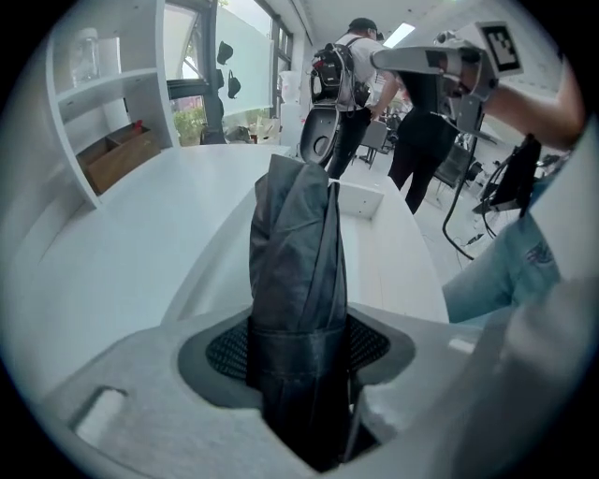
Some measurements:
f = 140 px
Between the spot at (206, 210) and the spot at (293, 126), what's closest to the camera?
the spot at (206, 210)
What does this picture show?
A gripper holds a folded dark umbrella in front of a white desk, with people standing in the room behind it.
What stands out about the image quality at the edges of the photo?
Fisheye distortion with dark corners
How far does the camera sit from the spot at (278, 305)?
~80 mm
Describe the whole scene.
A folded dark umbrella is held upright in a gripper near a white desk in a bright room. White shelves with a clear bottle and a brown wooden box stand on the left, next to windows. In the background, a person in a cap wears a backpack, and other people and equipment are on the right.
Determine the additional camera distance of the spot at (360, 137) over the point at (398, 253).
~728 mm
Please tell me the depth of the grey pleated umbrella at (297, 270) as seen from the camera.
~84 mm
